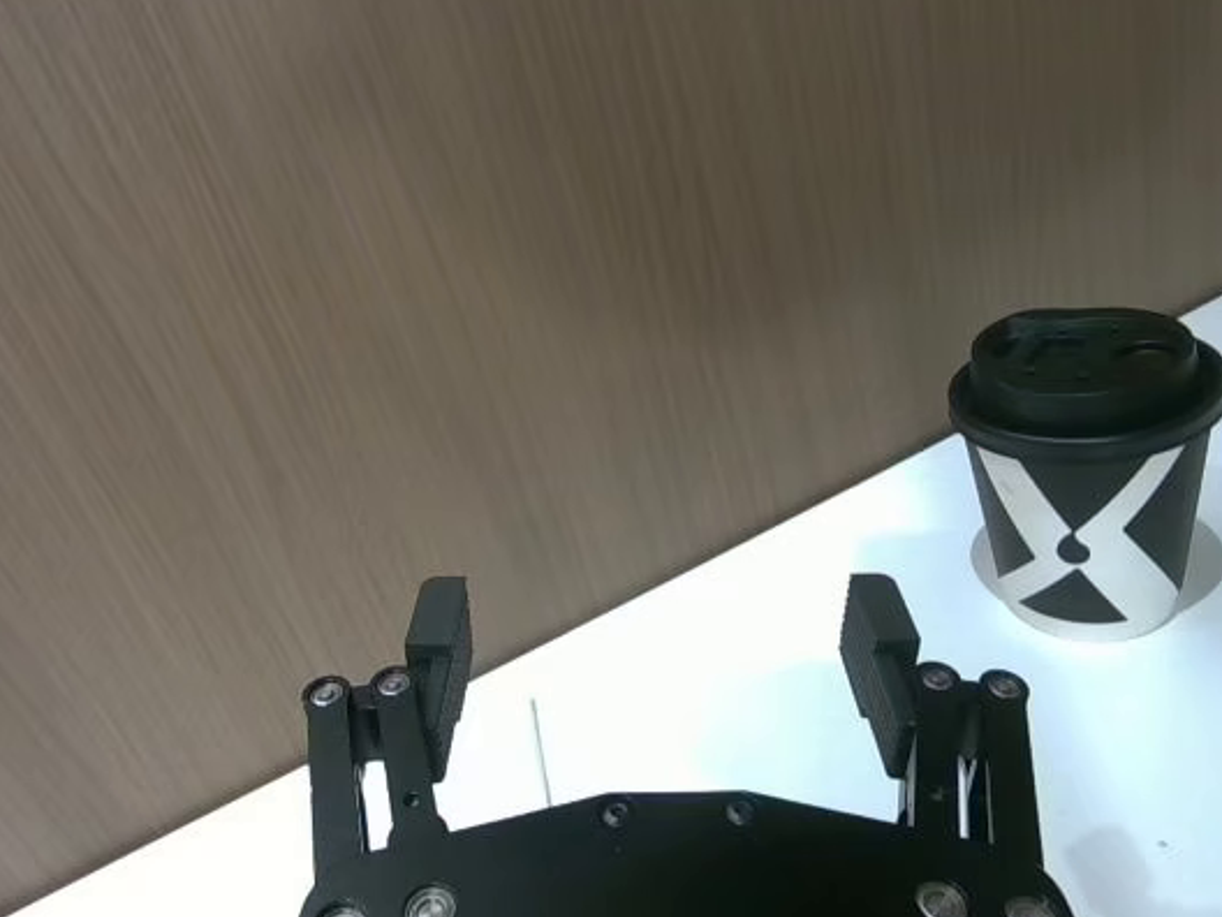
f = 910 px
What's the minimum gripper opening that fits around the cup at (x=1086, y=413)?
A) 16cm
B) 8cm
C) 11cm
Answer: B
Longest visible extent of the cup at (x=1086, y=413)?
A) 12cm
B) 18cm
Answer: A
